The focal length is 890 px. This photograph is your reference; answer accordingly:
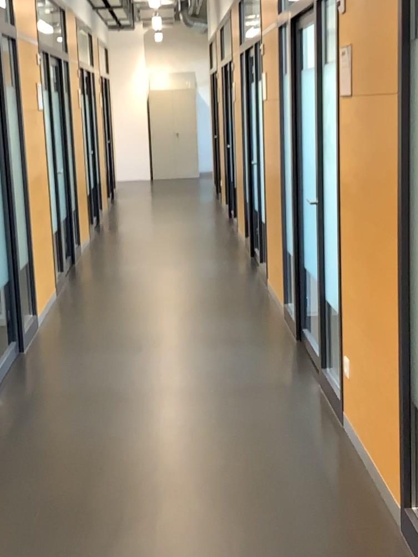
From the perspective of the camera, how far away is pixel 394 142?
3.23 meters

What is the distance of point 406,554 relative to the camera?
3128 millimetres

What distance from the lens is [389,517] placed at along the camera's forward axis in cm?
341

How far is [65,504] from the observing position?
358 centimetres

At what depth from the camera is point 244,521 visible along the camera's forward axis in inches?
134

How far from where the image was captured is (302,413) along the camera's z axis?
4586 mm

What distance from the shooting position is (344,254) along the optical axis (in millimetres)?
3652

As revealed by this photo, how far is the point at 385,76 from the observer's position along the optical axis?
10.4ft
